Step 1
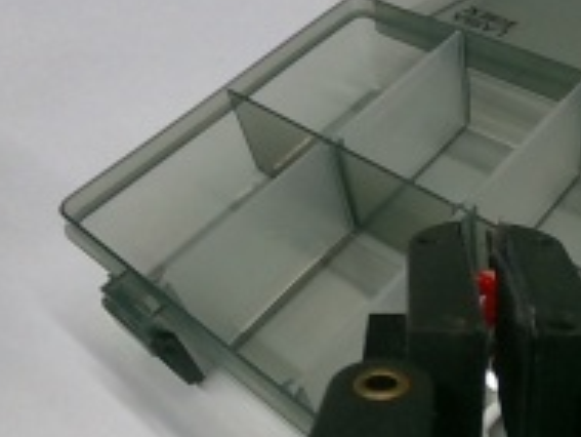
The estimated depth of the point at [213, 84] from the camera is 30.3 cm.
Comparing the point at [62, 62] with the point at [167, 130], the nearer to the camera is the point at [167, 130].
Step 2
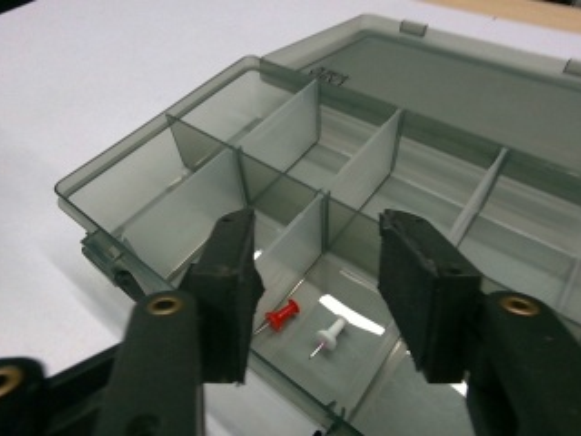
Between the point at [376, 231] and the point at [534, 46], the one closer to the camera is the point at [376, 231].
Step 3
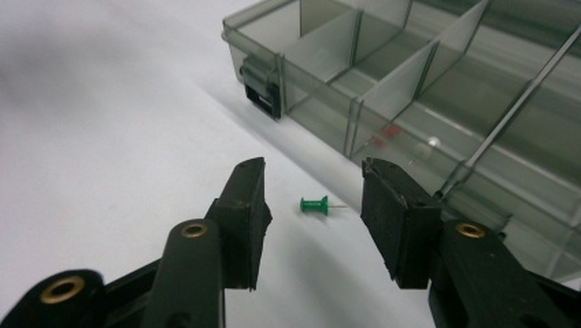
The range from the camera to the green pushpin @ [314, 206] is 13.7 cm.
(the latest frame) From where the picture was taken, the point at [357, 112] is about 12.8 cm away.
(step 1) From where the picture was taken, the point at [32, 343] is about 23.0 cm away.
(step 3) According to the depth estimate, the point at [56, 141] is 17.4 cm from the camera.
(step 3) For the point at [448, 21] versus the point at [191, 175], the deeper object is the point at [448, 21].
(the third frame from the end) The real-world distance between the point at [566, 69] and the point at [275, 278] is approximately 10.9 cm.
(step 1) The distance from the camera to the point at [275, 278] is 20.6 cm.
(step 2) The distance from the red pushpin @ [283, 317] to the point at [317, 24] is 26.9 cm.
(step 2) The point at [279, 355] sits 15.7 cm from the camera.
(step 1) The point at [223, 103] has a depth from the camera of 22.7 cm.
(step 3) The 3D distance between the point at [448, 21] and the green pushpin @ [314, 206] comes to 16.4 cm.
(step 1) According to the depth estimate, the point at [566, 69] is 19.3 cm from the camera.
